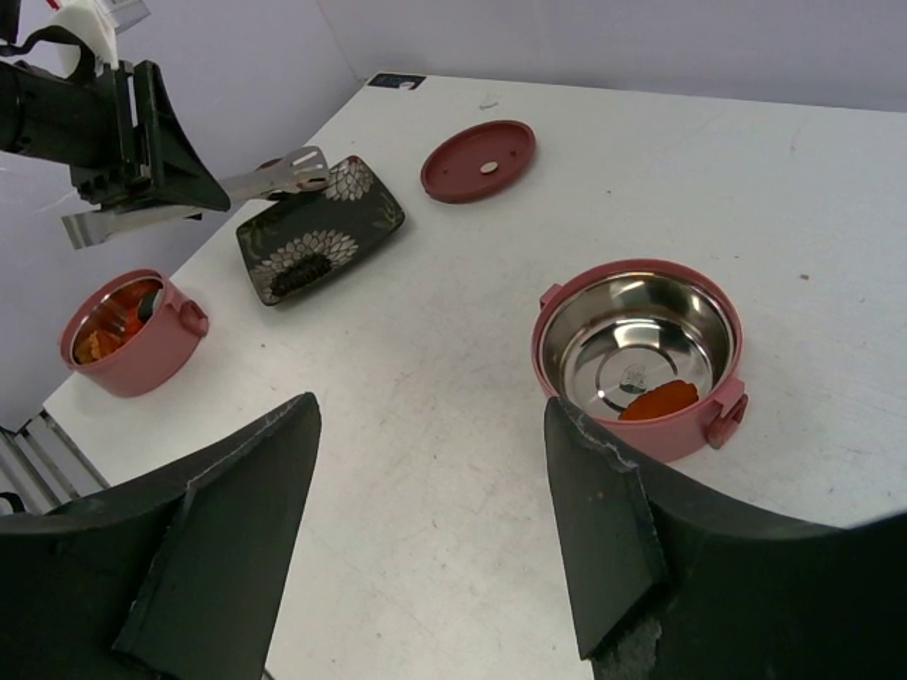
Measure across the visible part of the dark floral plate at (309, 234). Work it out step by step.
Real size ≈ 19.9 cm
Edges: (245, 263), (389, 193)
Size in pixels = sqrt((389 - 245)^2 + (263 - 193)^2) = 160 px
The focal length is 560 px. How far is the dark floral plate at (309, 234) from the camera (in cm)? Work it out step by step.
Depth = focal length * real size / size in pixels = 560 * 19.9 / 160 = 69.7 cm
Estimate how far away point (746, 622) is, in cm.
5.6
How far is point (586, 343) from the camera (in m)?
0.46
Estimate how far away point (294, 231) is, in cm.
71.2
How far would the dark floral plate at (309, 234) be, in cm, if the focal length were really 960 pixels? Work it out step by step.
Depth = focal length * real size / size in pixels = 960 * 19.9 / 160 = 119.4 cm
